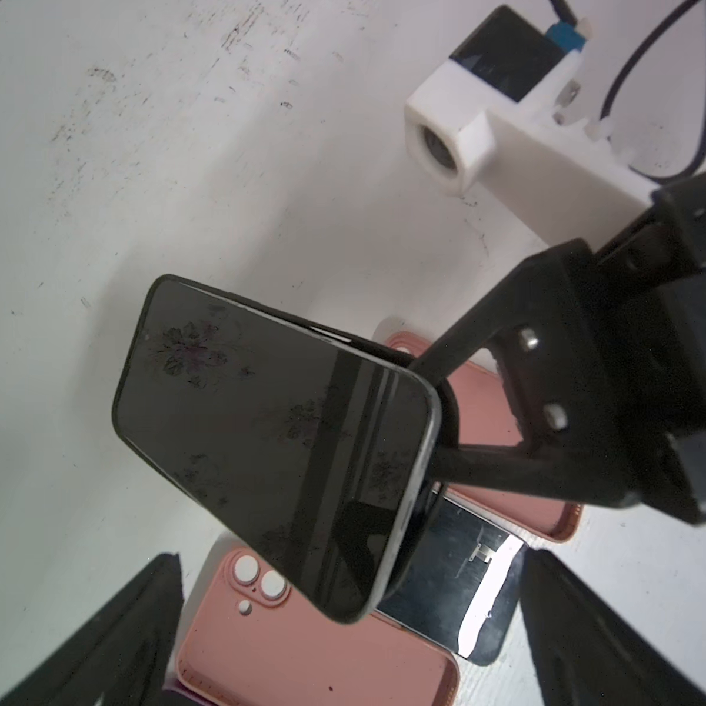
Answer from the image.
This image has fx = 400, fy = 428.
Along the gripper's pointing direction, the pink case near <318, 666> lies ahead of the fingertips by 6 centimetres.
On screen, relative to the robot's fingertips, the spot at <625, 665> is lower.
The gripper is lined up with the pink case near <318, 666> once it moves 2 centimetres left and 17 centimetres down.
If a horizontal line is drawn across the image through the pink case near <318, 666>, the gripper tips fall above it.
